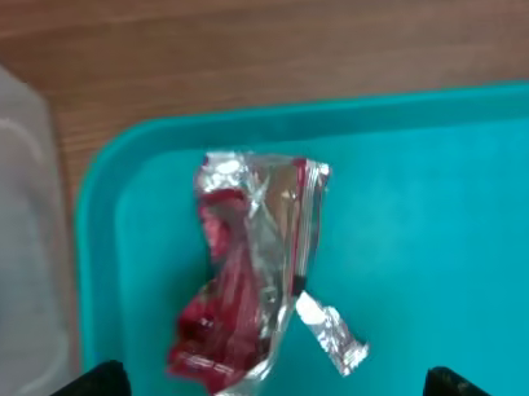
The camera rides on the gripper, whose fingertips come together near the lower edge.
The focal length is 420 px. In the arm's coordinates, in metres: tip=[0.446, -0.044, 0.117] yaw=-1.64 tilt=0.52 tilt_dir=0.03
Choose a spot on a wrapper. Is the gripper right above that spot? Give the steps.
Wrapper: pixel (250, 273)
Spot straight below the gripper: (285, 323)
Gap right in the image ≈ -0.016 m
Gap up in the image ≈ 0.022 m
Image right, in the arm's axes = (cos(yaw), sin(yaw)) = (cos(-1.64), sin(-1.64)) = (-0.069, -0.998)
Image up, in the arm's axes = (-sin(yaw), cos(yaw)) = (0.998, -0.069)
Move = gap right × image right + gap up × image up = -0.016 × (-0.069, -0.998) + 0.022 × (0.998, -0.069) = (0.023, 0.014) m
Goal = tip + move = (0.446, -0.044) + (0.023, 0.014) = (0.469, -0.030) m
Distance to move = √(0.023² + 0.014²) = 0.027 m
Lined up (within 0.02 m)? 0.027 ≥ 0.02, so no
